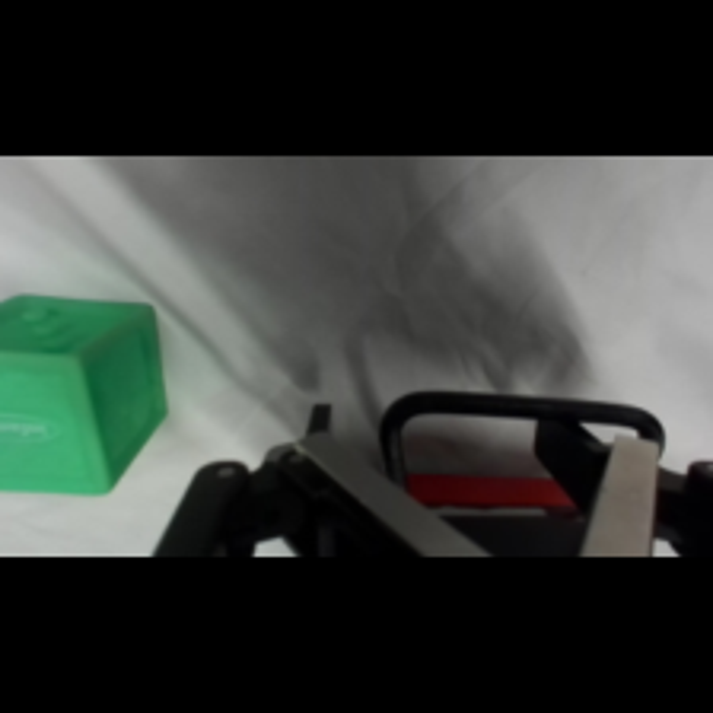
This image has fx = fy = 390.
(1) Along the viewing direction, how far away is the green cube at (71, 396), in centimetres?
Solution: 12.0 centimeters
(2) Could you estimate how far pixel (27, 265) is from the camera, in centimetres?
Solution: 15.1 centimeters
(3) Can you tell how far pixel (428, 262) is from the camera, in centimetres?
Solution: 15.1 centimeters
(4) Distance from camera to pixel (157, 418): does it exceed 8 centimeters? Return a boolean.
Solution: true
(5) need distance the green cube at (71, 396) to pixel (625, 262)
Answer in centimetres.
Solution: 20.3 centimeters
